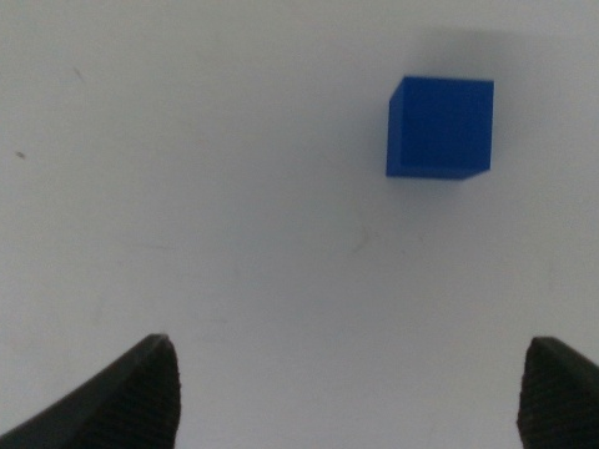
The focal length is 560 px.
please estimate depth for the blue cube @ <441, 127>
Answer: 11.7 inches
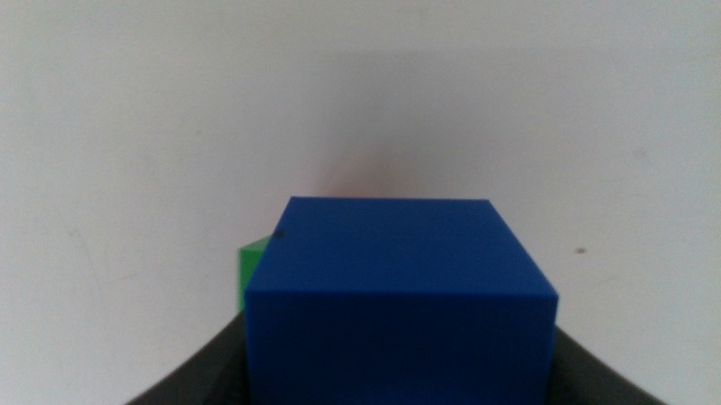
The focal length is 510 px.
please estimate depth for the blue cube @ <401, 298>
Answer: 3.6 inches
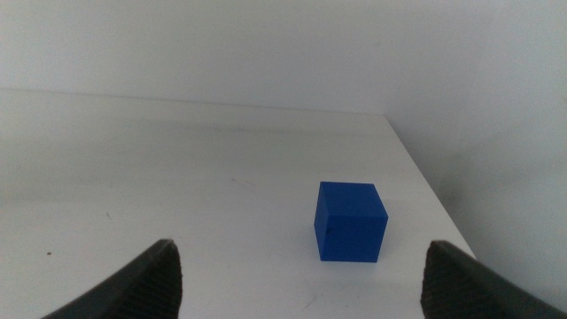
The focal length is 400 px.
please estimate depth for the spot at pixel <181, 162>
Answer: 18.5 inches
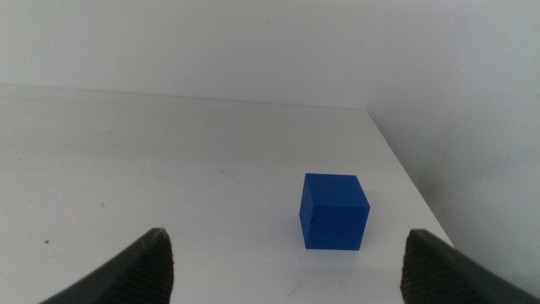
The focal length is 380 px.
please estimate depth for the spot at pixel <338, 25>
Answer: 23.0 inches
